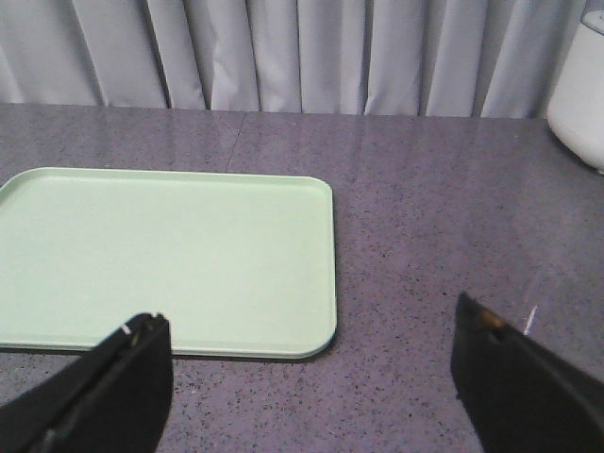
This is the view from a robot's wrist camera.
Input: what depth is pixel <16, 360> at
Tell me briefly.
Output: Looking through the camera, pixel <16, 360> is about 0.356 meters away.
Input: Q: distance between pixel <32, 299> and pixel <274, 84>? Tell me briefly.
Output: The segment joining pixel <32, 299> and pixel <274, 84> has a length of 0.466 meters.
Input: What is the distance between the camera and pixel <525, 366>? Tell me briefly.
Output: Along the camera's viewing axis, pixel <525, 366> is 0.083 meters out.
